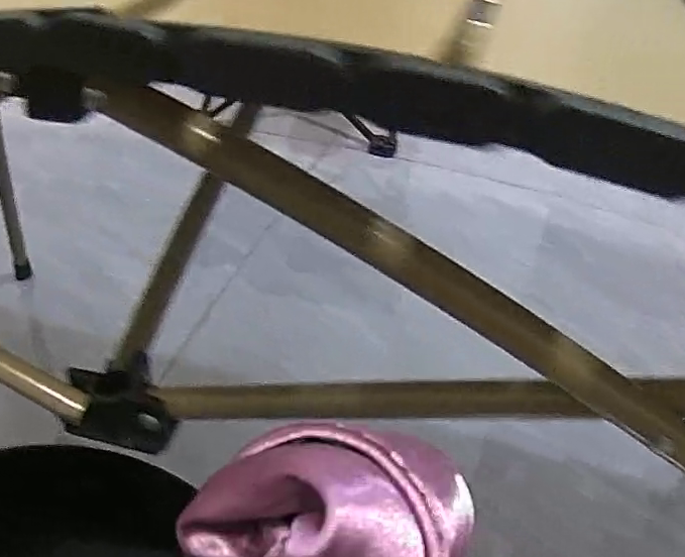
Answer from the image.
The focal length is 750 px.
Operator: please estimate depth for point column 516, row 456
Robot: 0.706 metres
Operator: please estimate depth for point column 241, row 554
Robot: 0.110 metres
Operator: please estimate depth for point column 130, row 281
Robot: 0.888 metres
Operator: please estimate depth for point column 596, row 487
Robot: 0.682 metres
